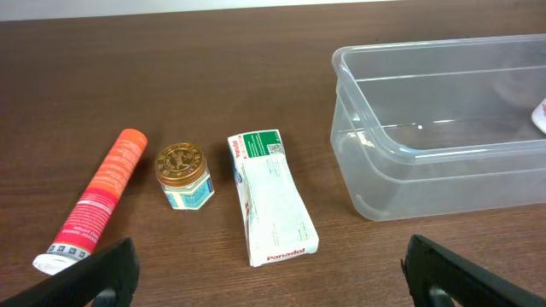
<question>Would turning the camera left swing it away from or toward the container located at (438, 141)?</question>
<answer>Away from</answer>
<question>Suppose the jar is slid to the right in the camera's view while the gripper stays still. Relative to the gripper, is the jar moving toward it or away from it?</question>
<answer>Toward it</answer>
